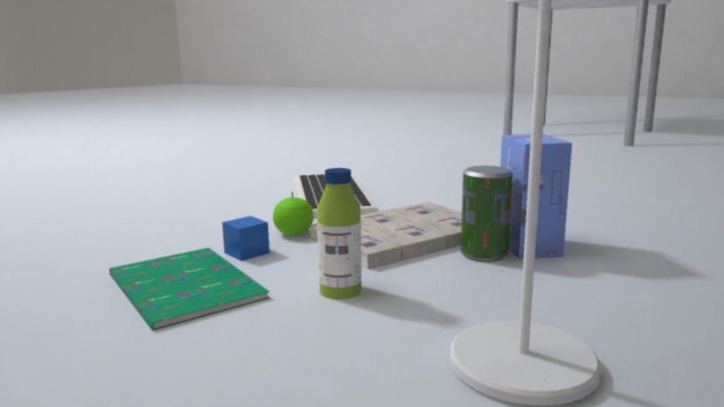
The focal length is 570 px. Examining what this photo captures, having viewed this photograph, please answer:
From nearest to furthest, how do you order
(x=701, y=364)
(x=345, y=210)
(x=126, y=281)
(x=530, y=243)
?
(x=530, y=243), (x=701, y=364), (x=345, y=210), (x=126, y=281)

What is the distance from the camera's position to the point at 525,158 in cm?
74.0

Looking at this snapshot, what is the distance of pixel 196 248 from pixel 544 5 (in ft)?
1.972

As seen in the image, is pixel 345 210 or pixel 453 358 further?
pixel 345 210

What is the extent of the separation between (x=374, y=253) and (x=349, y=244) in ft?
0.368

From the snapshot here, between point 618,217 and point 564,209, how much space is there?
26.0 cm

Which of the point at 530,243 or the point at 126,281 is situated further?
the point at 126,281

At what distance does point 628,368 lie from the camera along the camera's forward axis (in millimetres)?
505

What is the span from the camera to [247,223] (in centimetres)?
79.7

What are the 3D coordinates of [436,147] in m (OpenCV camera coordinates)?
(0.227, -0.169, 1.715)

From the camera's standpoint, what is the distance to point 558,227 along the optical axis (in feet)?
2.526

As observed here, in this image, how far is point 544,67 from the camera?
1.450 feet

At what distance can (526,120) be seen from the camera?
2.369m

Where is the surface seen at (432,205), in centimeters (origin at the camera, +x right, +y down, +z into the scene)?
(12.2, 0.4, 97.7)

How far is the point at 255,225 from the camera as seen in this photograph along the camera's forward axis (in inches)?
31.15

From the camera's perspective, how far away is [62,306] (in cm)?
65.0

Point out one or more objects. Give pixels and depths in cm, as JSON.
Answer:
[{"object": "cube", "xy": [246, 237], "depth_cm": 78.4}, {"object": "box", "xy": [548, 192], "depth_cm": 75.6}, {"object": "book", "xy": [185, 287], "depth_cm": 67.7}]

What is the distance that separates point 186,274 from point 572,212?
662 mm
